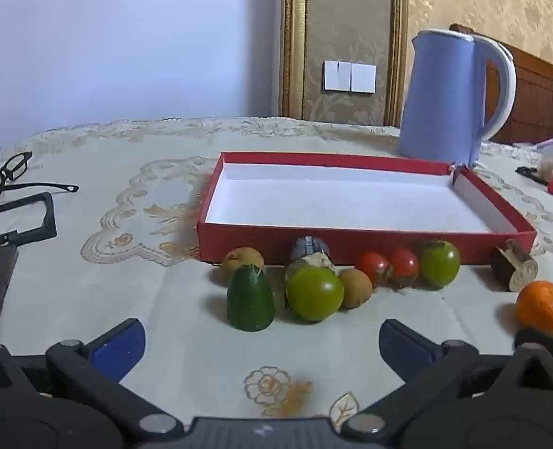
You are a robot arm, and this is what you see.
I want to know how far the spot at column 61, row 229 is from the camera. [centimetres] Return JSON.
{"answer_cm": 31.2}
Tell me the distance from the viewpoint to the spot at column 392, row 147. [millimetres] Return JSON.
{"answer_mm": 626}
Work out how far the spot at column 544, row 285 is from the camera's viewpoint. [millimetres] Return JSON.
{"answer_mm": 202}
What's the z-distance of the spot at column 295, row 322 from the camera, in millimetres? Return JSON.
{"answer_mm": 219}
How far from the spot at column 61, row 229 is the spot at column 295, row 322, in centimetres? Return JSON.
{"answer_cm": 25.4}
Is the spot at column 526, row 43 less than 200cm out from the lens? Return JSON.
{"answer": true}
